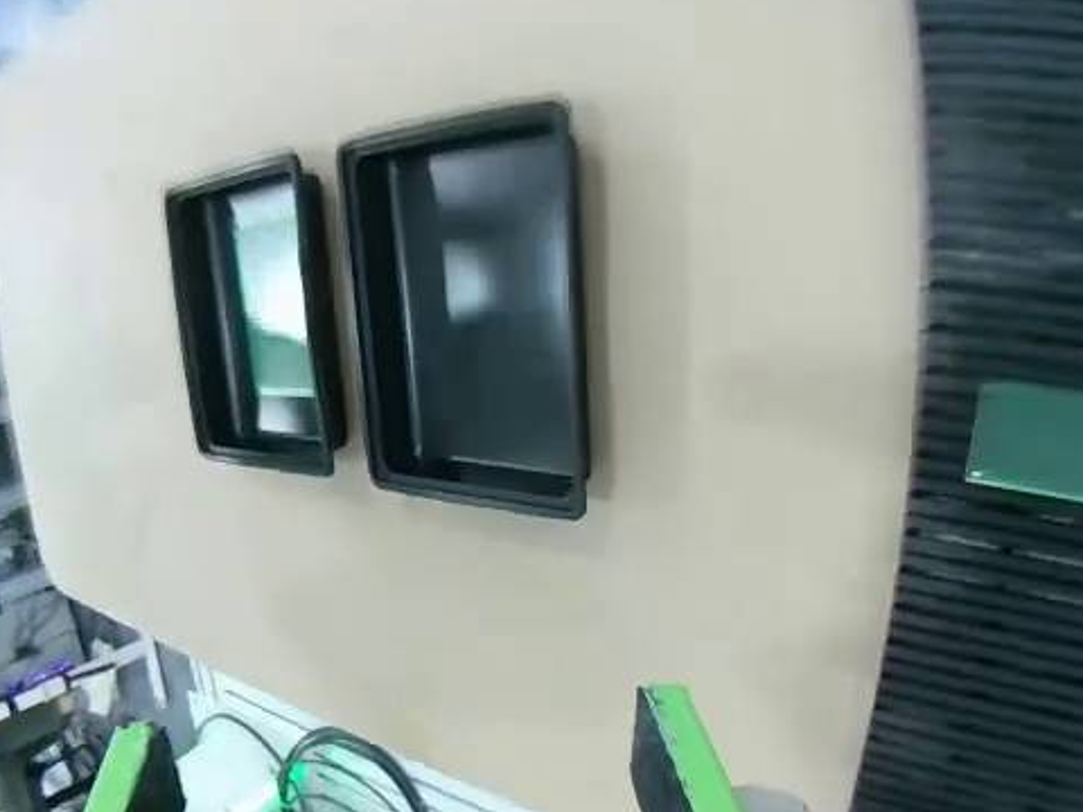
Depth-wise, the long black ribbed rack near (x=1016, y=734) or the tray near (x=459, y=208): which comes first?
The long black ribbed rack.
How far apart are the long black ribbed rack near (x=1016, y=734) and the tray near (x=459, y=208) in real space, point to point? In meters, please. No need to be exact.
Around 0.36 m.
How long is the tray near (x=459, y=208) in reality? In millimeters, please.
Around 189 mm.
